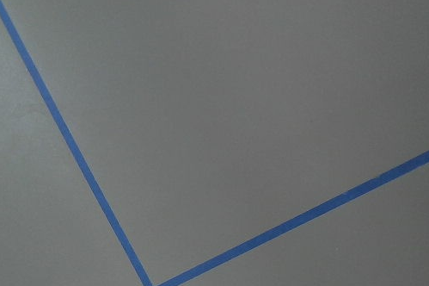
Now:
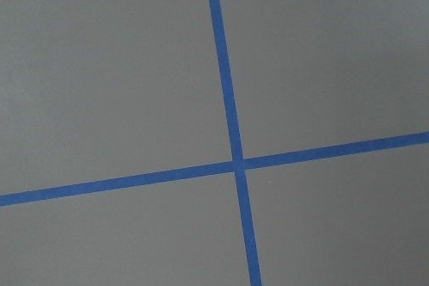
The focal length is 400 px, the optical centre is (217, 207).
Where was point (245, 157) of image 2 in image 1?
[154, 284]
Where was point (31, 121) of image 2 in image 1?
out of view
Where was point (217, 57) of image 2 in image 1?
[106, 213]
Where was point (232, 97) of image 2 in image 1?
[129, 241]
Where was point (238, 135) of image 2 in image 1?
[144, 269]
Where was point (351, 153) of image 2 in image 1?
[233, 256]
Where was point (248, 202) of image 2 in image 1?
out of view
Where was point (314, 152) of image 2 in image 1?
[204, 264]
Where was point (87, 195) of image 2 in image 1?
out of view
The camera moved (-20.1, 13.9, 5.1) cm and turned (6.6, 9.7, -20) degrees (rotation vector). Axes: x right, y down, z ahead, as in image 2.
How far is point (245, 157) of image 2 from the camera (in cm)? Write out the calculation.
In image 1: (154, 284)
Lens distortion: small
With the camera's turn undone = (154, 284) rotated by (-6.6, -9.7, 20) degrees = (47, 296)
Shift in x = 47 - 245 = -198 px
Pixels from centre = 47 - 217 = -170 px
Depth = (focal length * move right - pixels from centre * move ahead) / shift = (400 * (-20.1) - (-170) * 5.1) / (-198) = (-8040 - (-867)) / (-198) = -7173 / (-198) = 36.2 cm
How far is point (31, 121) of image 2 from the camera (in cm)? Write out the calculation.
In image 1: out of view, so can't triangulate
Depth by eye ≈ 37.6 cm
